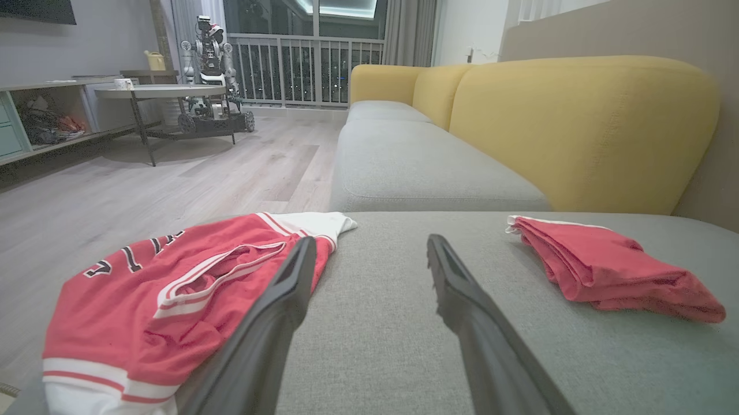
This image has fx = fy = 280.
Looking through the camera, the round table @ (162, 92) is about 1.74 m away.
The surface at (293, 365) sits 0.23 m from the camera.
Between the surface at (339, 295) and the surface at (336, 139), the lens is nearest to the surface at (339, 295).
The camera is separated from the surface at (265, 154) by 2.16 m.
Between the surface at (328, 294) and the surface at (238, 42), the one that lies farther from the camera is the surface at (238, 42).
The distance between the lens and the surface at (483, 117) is 1.21 m.
